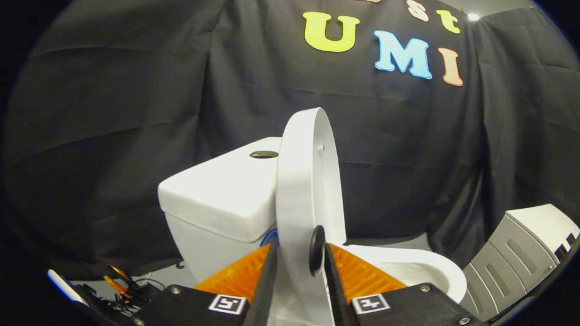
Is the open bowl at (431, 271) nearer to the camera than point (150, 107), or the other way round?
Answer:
The open bowl at (431, 271).
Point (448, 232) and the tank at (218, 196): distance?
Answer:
52.7 inches.
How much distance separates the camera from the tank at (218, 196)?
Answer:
7.3 inches.
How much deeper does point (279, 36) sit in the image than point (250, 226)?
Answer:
27.7 inches.
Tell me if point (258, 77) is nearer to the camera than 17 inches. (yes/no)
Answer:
No.
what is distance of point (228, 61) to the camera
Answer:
35.0 inches.
